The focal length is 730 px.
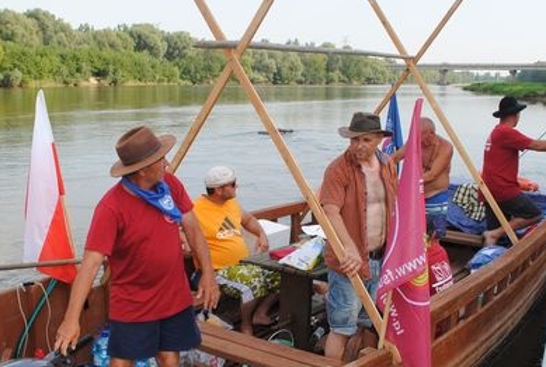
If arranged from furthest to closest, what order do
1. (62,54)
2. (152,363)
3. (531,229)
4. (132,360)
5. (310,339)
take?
1. (62,54)
2. (531,229)
3. (310,339)
4. (152,363)
5. (132,360)

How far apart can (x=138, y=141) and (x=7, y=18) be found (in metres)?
79.8

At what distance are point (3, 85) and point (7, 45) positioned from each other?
187 inches

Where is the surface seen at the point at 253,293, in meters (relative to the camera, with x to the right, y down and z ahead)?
(-0.16, 0.86, 5.73)

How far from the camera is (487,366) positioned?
6998mm

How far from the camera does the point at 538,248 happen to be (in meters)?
7.37

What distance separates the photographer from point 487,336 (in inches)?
254

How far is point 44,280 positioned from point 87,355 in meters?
0.65

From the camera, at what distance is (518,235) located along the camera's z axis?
26.1ft

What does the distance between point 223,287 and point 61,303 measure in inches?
50.1

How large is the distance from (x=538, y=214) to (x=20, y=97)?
48.3m

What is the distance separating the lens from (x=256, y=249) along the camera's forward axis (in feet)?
20.8

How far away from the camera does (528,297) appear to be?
25.3 feet

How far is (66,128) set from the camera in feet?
99.8

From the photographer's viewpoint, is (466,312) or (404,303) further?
(466,312)

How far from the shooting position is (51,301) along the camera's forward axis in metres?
5.46

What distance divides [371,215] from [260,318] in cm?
157

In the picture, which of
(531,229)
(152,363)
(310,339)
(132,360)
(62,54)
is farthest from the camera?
(62,54)

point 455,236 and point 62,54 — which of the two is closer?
point 455,236

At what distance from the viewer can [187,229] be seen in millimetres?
4298

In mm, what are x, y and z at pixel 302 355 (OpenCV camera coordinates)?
(197, 1148, 4858)

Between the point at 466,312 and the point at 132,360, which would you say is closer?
the point at 132,360

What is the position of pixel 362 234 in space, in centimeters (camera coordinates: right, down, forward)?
(59, 33, 482)
